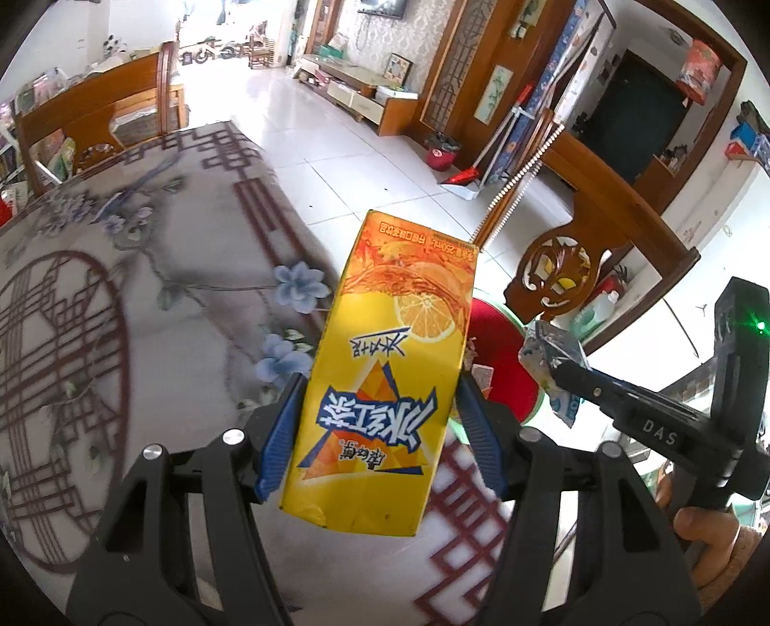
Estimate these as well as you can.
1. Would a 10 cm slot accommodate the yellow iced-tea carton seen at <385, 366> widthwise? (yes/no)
Yes.
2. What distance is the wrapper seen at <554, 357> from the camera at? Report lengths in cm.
17.9 cm.
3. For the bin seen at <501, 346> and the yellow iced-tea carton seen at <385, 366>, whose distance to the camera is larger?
The bin.
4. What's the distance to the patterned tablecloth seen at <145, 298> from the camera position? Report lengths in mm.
239 mm.
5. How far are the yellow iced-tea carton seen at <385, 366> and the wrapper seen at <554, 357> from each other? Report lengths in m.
0.138 m.
